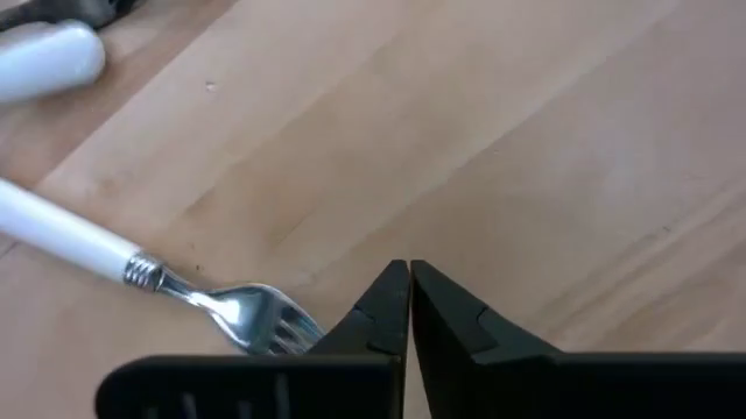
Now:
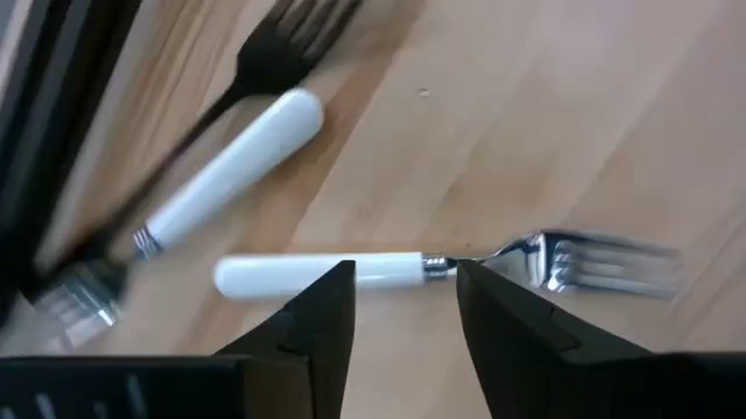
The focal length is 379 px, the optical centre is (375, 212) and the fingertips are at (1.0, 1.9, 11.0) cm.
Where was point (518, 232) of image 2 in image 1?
[251, 277]
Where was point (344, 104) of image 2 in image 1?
[134, 66]
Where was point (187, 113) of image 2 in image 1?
out of view
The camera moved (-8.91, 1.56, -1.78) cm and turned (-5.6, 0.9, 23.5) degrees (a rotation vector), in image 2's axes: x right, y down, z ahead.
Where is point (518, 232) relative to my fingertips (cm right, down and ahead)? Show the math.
Same point in image 1: (251, 277)
Lens distortion: small
Without the rotation = (251, 277) rotated by (5.6, -0.9, -23.5) degrees = (275, 285)
Parallax in x = 275 - 518 = -243 px
Pixels from centre = 275 - 375 = -100 px
Depth = (focal length * move right - pixels from centre * move ahead) / parallax = (379 * (-8.91) - (-100) * (-1.78)) / (-243) = (-3376.89 - 178) / (-243) = -3554.89 / (-243) = 14.6 cm
Right of the camera = (x - centre x) * depth / focal length = (518 - 375) * 14.6 / 379 = 5.5 cm
Down from the camera = (y - centre y) * depth / focal length = (232 - 212) * 14.6 / 379 = 0.8 cm
Offset = (right, down, depth) - fingertips = (5.5, 0.8, 14.6) - (1.0, 1.9, 11.0) = (4.5, -1.1, 3.6) cm
Between the fingers? no
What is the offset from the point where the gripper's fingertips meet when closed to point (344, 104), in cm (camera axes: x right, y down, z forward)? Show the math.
Same point in image 1: (134, 66)
Lens distortion: small
Without the rotation = (134, 66) rotated by (5.6, -0.9, -23.5) degrees = (71, 137)
Parallax in x = 71 - 344 = -273 px
Pixels from centre = 71 - 375 = -304 px
Depth = (focal length * move right - pixels from centre * move ahead) / parallax = (379 * (-8.91) - (-304) * (-1.78)) / (-273) = (-3376.89 - 541.12) / (-273) = -3918.01 / (-273) = 14.4 cm
Right of the camera = (x - centre x) * depth / focal length = (344 - 375) * 14.4 / 379 = -1.2 cm
Down from the camera = (y - centre y) * depth / focal length = (104 - 212) * 14.4 / 379 = -4.1 cm
Offset = (right, down, depth) - fingertips = (-1.2, -4.1, 14.4) - (1.0, 1.9, 11.0) = (-2.2, -6.0, 3.4) cm
Between the fingers? no
